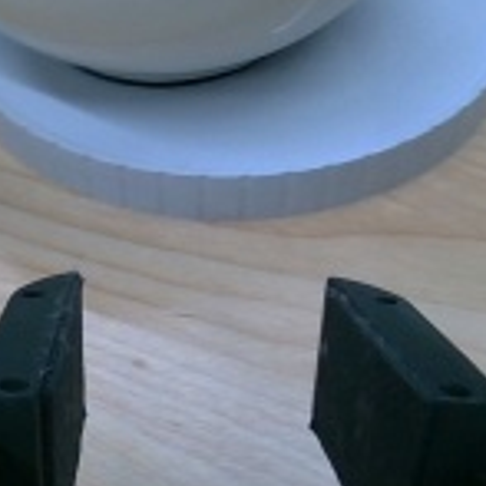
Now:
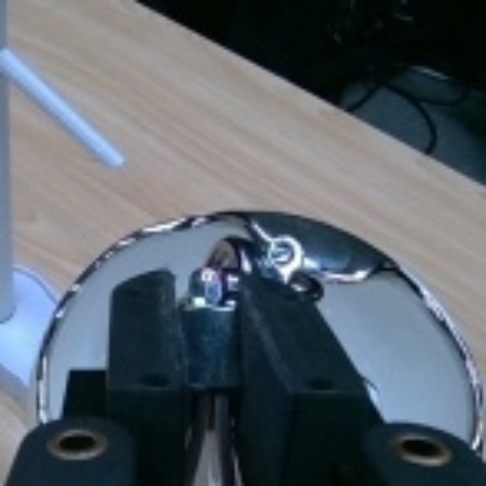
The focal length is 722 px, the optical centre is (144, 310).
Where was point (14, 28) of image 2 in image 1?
out of view
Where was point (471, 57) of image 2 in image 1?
out of view
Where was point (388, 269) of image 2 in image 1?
out of view
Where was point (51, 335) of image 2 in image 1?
out of view
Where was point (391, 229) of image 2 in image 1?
out of view
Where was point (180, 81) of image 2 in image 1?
out of view
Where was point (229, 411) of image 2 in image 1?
on the gripper
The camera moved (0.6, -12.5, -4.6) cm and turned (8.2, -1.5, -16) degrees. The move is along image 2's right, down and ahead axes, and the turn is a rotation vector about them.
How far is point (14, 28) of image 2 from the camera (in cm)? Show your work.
In image 1: out of view, so can't triangulate
Depth by eye ~ 53.4 cm
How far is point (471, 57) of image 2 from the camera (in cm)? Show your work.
In image 1: out of view, so can't triangulate
Depth by eye ~ 167.5 cm
